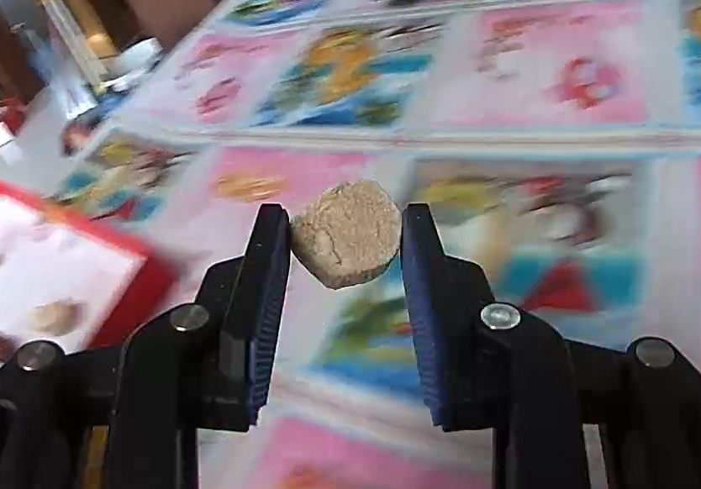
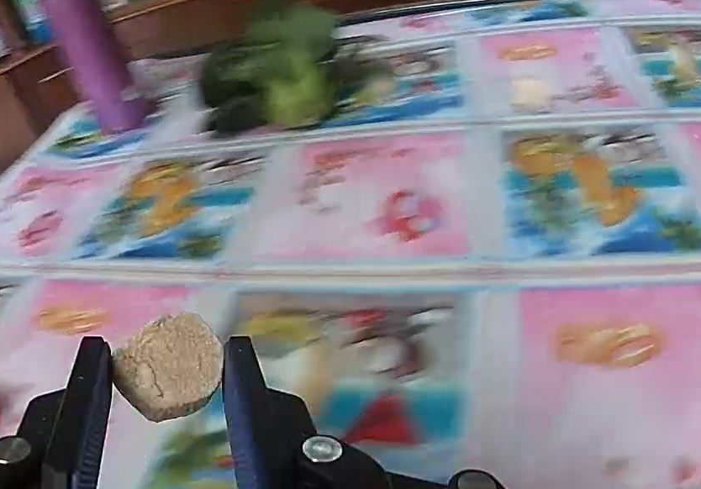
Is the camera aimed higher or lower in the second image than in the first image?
Higher.
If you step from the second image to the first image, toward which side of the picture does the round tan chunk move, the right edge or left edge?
Right edge.
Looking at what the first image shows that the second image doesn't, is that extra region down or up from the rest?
Down.
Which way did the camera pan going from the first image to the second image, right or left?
Right.
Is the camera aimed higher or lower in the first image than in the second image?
Lower.
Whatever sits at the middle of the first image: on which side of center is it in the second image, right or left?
Left.
